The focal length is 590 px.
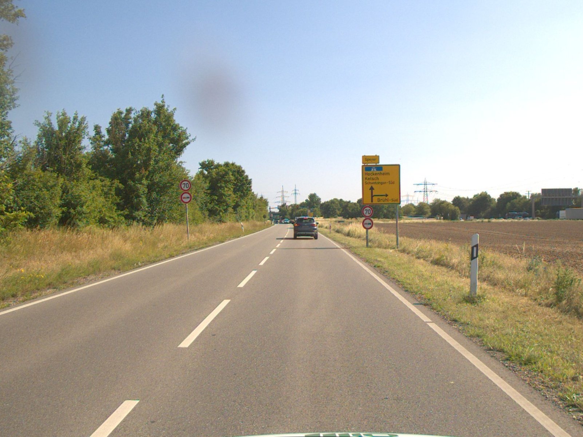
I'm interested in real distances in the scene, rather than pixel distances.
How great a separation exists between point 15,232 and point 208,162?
1925 inches

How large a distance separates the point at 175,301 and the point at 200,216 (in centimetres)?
4234

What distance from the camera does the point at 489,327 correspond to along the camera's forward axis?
8.20 metres

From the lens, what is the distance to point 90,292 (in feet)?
39.4

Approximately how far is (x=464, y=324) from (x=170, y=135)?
95.4 ft

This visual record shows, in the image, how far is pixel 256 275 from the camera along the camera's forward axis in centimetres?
1561

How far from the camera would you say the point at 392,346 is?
23.0 feet

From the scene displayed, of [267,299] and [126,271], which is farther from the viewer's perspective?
[126,271]

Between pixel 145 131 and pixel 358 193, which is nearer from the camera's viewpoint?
pixel 358 193

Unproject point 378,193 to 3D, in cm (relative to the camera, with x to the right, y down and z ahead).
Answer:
(453, -126, 3063)

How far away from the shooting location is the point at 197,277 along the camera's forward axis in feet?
49.3

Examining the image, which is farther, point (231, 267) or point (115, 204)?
point (115, 204)

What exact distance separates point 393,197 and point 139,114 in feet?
55.5

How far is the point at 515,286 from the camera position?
12.7m

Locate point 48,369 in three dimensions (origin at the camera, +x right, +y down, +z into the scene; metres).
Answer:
(-2.46, 1.46, 6.10)

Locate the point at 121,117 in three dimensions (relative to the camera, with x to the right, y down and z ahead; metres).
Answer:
(-10.64, -6.08, 37.50)

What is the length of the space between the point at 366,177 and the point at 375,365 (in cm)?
2510

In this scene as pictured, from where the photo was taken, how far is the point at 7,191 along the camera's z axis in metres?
19.8

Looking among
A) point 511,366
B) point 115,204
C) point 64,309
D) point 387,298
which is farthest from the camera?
point 115,204

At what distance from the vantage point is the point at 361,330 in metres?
7.97

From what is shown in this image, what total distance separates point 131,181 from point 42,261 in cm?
1764

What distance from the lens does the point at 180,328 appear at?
8.29 metres

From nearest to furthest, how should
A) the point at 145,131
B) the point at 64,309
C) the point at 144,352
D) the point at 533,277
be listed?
the point at 144,352, the point at 64,309, the point at 533,277, the point at 145,131
